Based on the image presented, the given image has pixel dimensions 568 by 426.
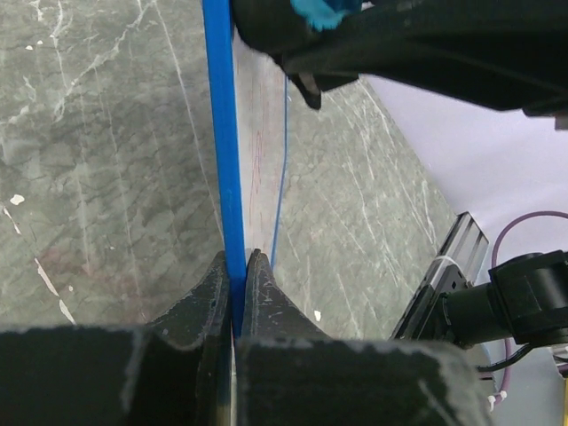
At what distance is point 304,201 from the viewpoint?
400 mm

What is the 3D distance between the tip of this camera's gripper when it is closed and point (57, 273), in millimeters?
132

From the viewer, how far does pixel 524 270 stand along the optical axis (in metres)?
0.39

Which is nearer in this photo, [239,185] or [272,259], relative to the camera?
[239,185]

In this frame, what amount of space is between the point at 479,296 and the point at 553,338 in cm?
7.6

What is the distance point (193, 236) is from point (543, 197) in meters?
0.60

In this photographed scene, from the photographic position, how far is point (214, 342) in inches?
2.66

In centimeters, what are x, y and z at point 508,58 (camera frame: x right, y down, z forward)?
(5.7, -3.9, 10.0)

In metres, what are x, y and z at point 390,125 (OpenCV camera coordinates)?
(0.176, -0.146, 0.652)

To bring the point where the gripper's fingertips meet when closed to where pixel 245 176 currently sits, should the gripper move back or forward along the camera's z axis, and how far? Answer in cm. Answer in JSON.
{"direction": "back", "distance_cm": 3.8}

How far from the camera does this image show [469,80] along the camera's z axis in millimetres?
118

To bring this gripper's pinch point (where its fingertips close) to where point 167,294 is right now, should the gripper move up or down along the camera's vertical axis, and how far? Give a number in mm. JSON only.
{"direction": "down", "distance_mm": 36}

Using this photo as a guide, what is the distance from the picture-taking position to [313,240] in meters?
0.38

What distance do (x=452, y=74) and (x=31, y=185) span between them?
0.754 feet

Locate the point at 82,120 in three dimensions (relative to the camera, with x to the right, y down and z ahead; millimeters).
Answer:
(-144, -66, 264)

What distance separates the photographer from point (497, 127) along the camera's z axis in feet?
2.08

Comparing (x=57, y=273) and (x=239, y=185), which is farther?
(x=57, y=273)

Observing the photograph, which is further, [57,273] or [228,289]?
[57,273]

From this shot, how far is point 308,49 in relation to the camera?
0.347 ft

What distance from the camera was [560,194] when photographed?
625mm

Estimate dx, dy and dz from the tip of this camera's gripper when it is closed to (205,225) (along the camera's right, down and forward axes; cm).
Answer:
(-4.7, -0.8, 15.0)

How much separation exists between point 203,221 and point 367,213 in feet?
0.79

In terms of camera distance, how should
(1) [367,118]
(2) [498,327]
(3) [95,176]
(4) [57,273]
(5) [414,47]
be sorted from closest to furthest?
(5) [414,47] < (4) [57,273] < (3) [95,176] < (2) [498,327] < (1) [367,118]

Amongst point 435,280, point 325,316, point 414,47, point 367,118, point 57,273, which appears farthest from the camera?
point 367,118

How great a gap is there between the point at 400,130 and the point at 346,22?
0.60 meters

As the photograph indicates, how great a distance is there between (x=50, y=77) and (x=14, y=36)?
36 mm

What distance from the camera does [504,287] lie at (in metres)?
0.41
